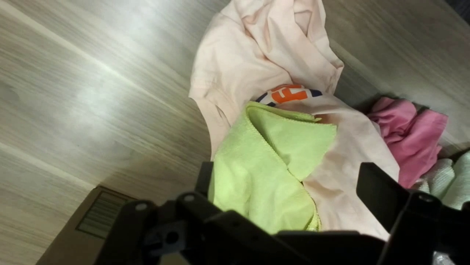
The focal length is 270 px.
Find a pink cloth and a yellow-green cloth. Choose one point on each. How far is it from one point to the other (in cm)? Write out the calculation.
Pink cloth: at (412, 131), depth ≈ 35.8 cm
Yellow-green cloth: at (273, 148), depth ≈ 29.2 cm
Gap in the image plane ≈ 19.5 cm
Depth gap = 35.8 - 29.2 = 6.6 cm
Distance = sqrt(gap in the image plane^2 + depth gap^2) = sqrt(19.5^2 + 6.6^2) = 20.6 cm
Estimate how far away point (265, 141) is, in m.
0.281
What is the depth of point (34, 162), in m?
0.359
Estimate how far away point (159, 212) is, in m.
0.111
